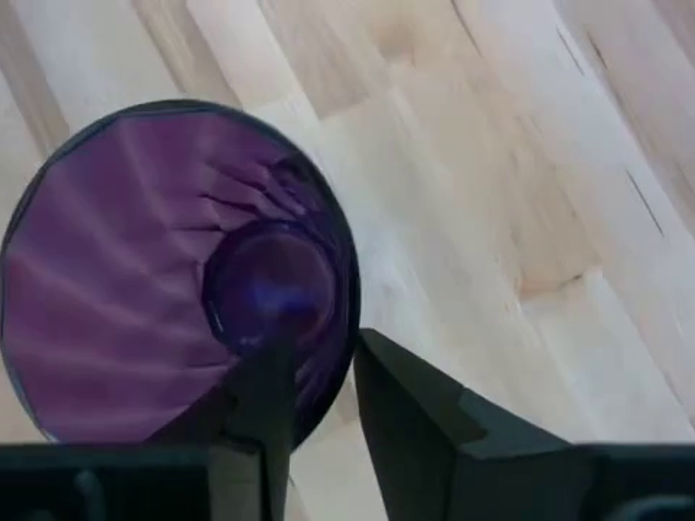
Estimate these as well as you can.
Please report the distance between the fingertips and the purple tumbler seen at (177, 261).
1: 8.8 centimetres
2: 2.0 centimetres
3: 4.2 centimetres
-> 3
